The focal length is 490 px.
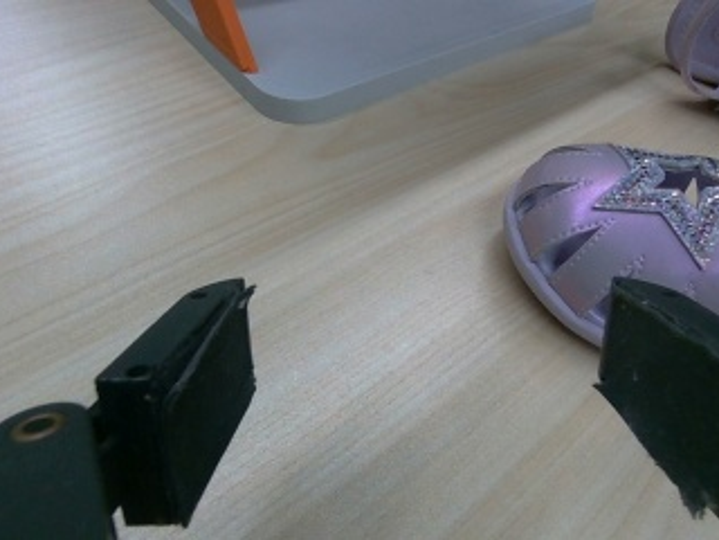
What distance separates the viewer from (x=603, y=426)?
0.448 ft

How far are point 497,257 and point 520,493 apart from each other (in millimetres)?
81

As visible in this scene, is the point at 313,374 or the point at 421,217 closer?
the point at 313,374

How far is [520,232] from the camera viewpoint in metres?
0.156

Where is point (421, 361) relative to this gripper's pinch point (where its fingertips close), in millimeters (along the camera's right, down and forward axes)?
(2, 20, 33)

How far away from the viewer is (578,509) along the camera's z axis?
12.2 centimetres

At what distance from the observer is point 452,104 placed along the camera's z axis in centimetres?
23.1

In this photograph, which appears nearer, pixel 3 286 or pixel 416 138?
pixel 3 286

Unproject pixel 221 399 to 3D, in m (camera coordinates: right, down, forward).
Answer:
(-0.023, 0.022, 0.084)

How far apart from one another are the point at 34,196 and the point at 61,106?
0.054 m

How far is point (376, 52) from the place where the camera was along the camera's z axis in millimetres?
238

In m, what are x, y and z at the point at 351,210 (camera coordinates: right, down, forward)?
(-0.003, -0.022, 0.182)

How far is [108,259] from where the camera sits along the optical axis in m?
0.160

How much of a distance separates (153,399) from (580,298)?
0.122m

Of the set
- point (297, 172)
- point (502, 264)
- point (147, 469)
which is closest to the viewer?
point (147, 469)

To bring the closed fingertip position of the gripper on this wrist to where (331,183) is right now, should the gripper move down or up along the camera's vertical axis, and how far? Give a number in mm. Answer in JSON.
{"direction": "up", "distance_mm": 41}

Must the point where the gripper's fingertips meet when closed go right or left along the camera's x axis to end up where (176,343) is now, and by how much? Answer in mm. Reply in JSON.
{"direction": "left", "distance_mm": 43}

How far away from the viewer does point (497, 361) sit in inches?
5.81

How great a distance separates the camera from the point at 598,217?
0.462 feet

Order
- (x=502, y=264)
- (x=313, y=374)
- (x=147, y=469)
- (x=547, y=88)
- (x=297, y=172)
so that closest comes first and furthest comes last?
(x=147, y=469)
(x=313, y=374)
(x=502, y=264)
(x=297, y=172)
(x=547, y=88)

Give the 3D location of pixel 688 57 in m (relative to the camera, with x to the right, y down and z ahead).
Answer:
(0.174, -0.112, 0.245)

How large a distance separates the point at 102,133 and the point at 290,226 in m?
0.090

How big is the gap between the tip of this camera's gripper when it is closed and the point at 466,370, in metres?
0.043

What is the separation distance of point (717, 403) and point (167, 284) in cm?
14.3

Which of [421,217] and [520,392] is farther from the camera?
[421,217]

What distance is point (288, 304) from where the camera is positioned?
0.155m

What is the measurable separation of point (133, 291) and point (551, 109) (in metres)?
0.203
